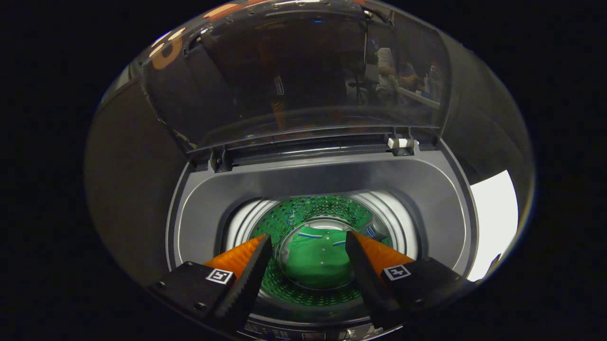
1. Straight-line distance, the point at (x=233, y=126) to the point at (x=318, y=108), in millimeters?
125mm.
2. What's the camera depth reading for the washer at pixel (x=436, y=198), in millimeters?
144mm.
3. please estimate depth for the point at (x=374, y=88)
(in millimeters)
147mm.
